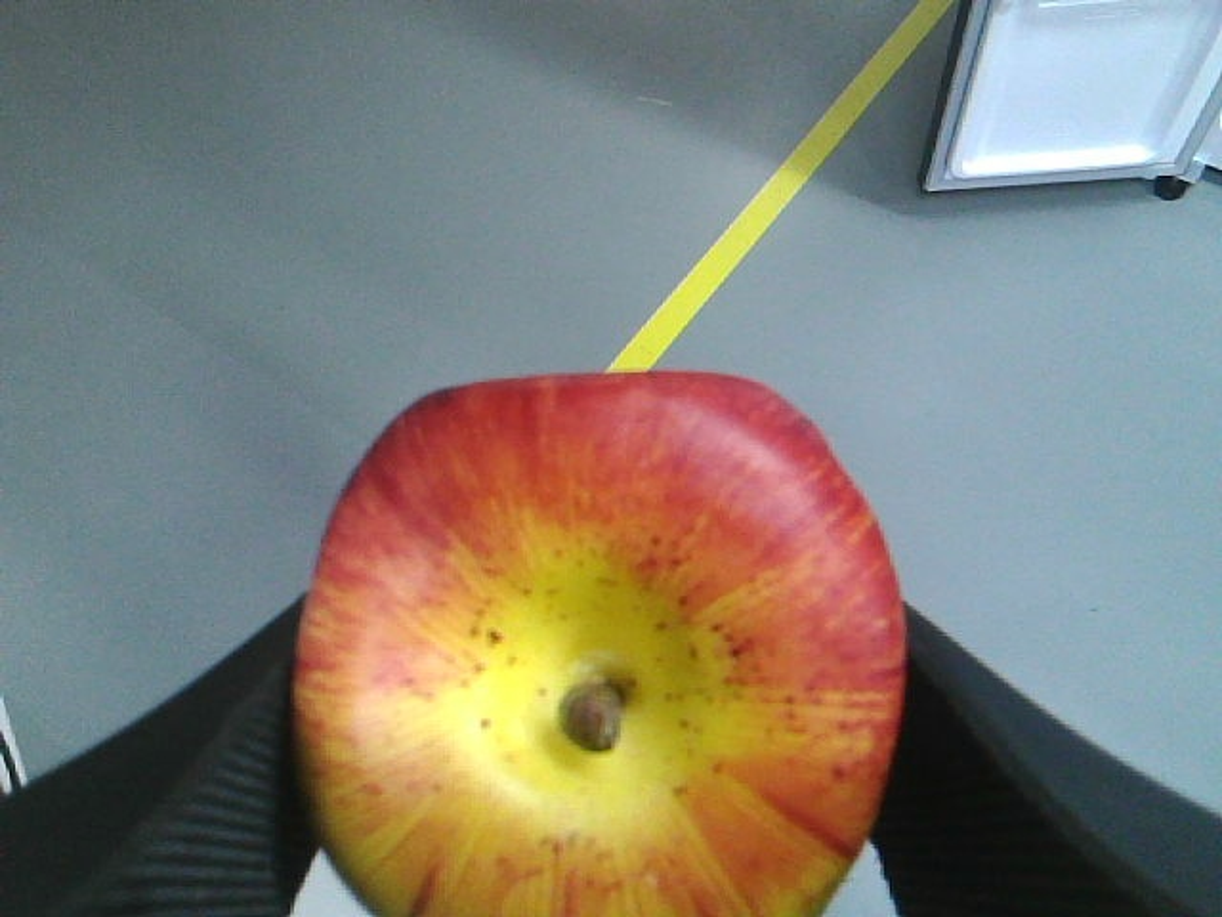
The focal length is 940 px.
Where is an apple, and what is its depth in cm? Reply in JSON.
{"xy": [600, 669], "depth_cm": 10.4}
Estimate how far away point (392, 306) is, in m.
1.50
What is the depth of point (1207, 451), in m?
1.22
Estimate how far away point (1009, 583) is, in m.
1.16
